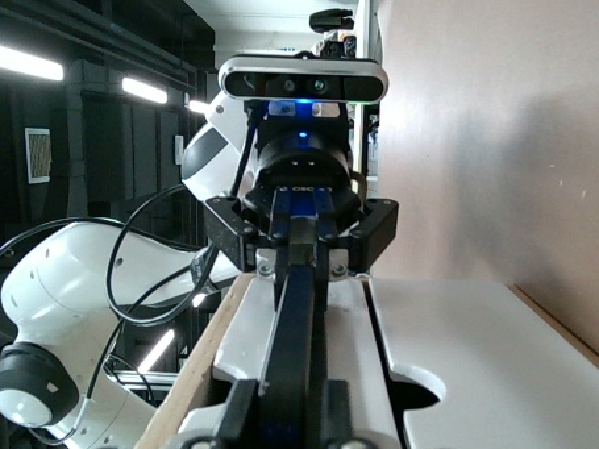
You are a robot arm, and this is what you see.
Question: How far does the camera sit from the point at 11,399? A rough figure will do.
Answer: 55 cm

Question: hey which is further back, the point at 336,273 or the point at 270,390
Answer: the point at 336,273

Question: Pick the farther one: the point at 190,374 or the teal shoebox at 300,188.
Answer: I don't see the teal shoebox anywhere in the frame.

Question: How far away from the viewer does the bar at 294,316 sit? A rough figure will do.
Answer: 19 cm

